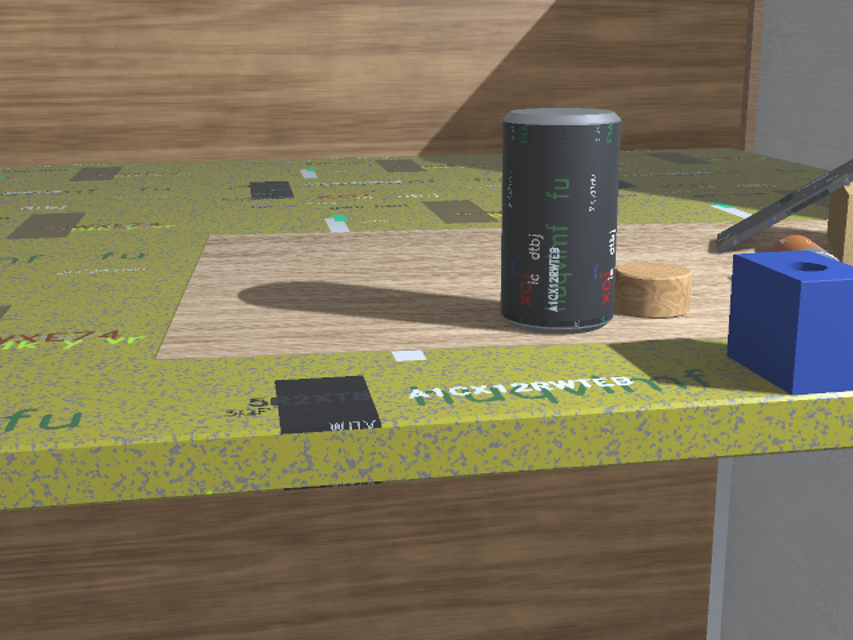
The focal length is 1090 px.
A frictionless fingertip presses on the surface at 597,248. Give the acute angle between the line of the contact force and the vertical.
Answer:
around 90°
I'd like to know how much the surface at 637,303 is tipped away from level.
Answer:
around 90°
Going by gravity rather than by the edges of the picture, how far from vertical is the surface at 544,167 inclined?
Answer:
around 0°
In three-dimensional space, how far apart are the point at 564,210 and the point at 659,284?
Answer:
around 3.4 inches
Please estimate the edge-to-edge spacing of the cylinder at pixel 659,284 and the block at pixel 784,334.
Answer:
around 3.0 inches
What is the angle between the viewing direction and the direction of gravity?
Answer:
around 75°
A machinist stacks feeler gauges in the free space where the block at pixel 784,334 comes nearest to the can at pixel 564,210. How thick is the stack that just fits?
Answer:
around 3.0 inches
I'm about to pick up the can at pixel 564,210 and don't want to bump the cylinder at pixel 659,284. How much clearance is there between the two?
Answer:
around 0.4 inches
